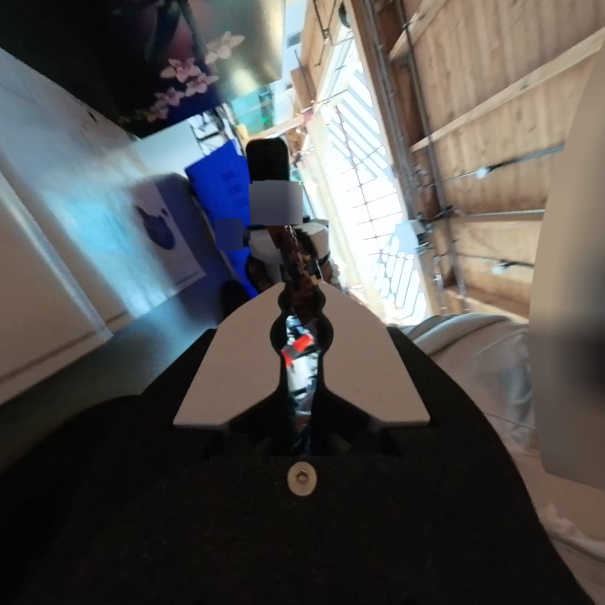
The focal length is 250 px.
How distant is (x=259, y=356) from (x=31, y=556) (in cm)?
8.3

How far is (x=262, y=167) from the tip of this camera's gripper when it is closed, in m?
0.192

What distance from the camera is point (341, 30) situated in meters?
4.027

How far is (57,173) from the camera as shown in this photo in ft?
0.512

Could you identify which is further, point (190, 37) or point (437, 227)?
point (437, 227)

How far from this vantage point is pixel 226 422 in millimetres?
64

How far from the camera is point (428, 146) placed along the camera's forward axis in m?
3.768

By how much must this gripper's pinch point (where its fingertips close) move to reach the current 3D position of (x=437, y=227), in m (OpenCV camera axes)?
(2.190, -1.197, 3.963)

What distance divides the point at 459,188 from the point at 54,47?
4.417 meters

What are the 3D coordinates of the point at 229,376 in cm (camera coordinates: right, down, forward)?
(-2.2, 2.2, 7.6)

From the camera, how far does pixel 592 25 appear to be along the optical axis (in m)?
1.844

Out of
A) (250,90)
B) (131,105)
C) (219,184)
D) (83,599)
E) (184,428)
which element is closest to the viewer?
(83,599)

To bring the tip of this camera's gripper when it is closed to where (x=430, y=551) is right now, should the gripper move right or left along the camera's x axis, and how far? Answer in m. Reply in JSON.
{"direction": "right", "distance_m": 0.020}

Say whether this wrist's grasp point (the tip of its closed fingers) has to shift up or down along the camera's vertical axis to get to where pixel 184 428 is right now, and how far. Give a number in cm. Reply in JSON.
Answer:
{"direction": "down", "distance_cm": 4.0}

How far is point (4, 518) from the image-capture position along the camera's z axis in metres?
0.071

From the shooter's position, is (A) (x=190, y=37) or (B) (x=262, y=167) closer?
(A) (x=190, y=37)

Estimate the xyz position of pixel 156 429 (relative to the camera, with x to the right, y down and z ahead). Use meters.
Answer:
(-0.036, 0.031, 0.063)

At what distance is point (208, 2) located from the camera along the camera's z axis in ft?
0.582

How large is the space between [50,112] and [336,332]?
0.245 metres

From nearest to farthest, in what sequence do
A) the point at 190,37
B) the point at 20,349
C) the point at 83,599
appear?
the point at 83,599 < the point at 20,349 < the point at 190,37

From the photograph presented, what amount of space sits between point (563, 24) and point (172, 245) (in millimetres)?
3485

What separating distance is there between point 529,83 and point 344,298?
3.357 meters

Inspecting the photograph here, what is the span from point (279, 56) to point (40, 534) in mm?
380

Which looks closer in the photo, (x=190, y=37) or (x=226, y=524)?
(x=226, y=524)

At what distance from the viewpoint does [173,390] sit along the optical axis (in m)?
0.072

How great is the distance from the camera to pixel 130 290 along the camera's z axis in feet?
0.581

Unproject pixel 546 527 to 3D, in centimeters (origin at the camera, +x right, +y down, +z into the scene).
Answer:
(14.0, 12.9, 14.6)
